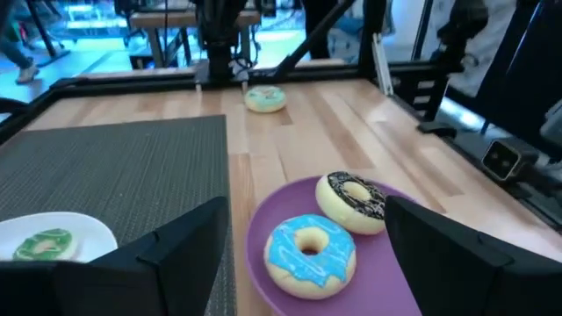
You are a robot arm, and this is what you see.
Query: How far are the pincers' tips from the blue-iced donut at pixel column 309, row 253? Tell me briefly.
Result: Roughly 17.3 centimetres.
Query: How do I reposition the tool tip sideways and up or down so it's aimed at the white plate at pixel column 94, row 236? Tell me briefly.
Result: That's 19.7 centimetres to the left and 11.0 centimetres down.
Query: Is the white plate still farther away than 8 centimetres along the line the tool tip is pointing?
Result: yes
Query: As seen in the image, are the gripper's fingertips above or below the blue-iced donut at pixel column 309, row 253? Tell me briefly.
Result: The gripper's fingertips appear above the blue-iced donut at pixel column 309, row 253 in the image.
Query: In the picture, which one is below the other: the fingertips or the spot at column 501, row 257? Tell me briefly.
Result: In the picture, the spot at column 501, row 257 is below the fingertips.
